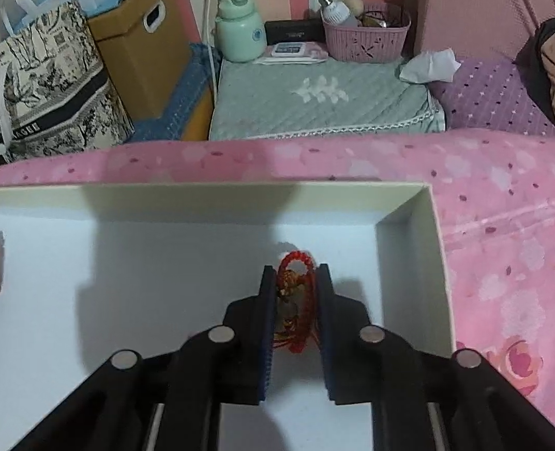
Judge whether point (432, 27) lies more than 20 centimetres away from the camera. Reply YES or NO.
YES
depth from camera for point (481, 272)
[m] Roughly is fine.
0.13
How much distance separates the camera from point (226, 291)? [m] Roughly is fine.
0.14
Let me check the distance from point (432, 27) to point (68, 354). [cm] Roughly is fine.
74
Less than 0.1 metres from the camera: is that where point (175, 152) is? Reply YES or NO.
NO
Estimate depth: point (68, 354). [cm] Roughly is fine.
13
